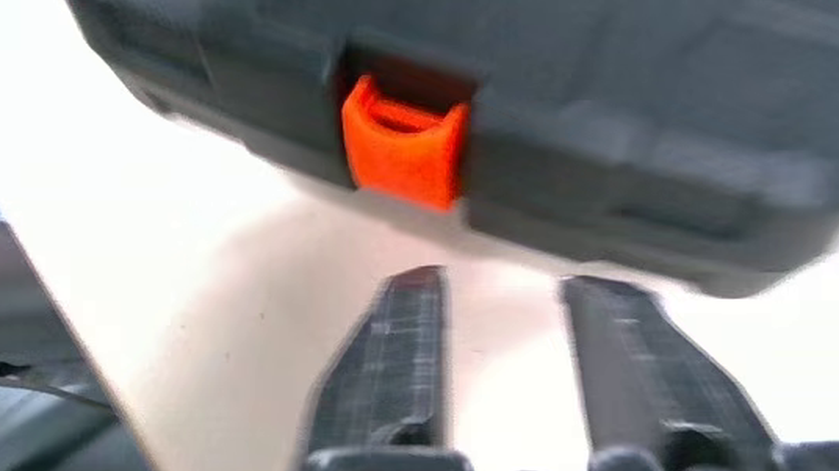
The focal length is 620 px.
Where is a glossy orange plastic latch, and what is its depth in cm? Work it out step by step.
Position in the image: (403, 149)
Edges: (344, 125), (458, 158)
Apparent size = √((458 - 344)² + (158 - 125)²) = 119 px
Physical size ≈ 2.8 cm
Depth = focal length · physical size / apparent size = 620 · 2.8 / 119 = 14.6 cm
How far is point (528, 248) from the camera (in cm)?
17.0
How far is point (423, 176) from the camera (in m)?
0.142
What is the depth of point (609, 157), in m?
0.129
